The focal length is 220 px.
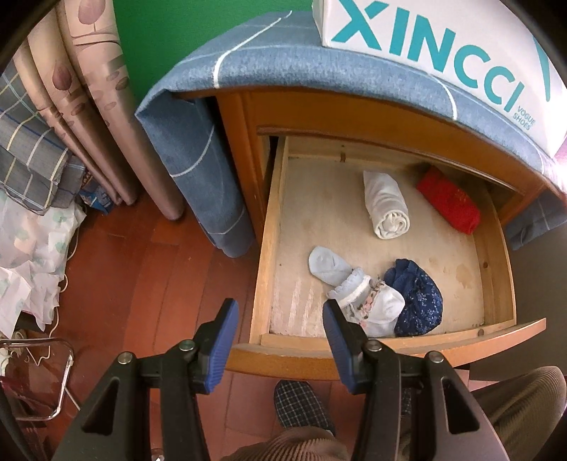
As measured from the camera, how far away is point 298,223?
0.285 meters

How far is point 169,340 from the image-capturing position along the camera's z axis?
1.496 feet

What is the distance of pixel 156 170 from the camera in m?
0.422

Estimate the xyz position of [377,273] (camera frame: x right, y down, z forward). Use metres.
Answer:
(0.123, 0.037, 0.255)

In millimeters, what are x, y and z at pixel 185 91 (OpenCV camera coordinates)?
(-46, -75, 81)

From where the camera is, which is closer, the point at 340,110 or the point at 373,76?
the point at 373,76

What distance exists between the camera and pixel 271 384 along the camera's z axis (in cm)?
41.4

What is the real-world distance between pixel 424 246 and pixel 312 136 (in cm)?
22.4

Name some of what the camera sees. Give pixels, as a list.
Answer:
- pulled-out wooden drawer (390, 342)

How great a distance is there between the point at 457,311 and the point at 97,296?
0.880m

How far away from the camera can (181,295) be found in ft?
1.651

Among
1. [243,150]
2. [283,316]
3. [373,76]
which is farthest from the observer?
[283,316]

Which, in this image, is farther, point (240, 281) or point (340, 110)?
point (240, 281)

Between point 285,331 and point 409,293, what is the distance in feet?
0.493

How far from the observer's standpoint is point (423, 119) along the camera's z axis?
129 millimetres

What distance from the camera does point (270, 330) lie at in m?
0.234

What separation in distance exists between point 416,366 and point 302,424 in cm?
38.9

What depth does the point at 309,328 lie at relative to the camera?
23.2 centimetres
